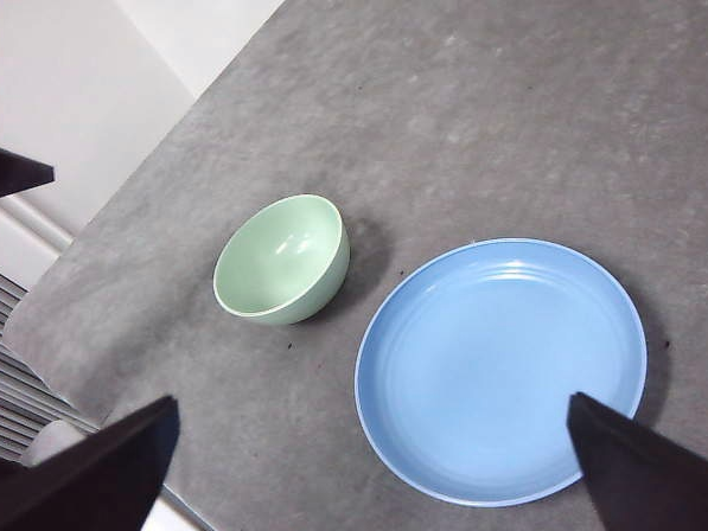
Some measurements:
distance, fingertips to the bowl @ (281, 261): 44.1 cm
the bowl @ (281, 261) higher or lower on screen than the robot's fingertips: higher
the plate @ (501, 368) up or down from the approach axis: down
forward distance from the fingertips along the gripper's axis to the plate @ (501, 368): 22.9 cm
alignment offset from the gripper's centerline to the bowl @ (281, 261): 9.5 cm left, 10.6 cm down
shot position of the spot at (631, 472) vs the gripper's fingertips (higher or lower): lower
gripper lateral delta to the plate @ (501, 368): 9.0 cm right
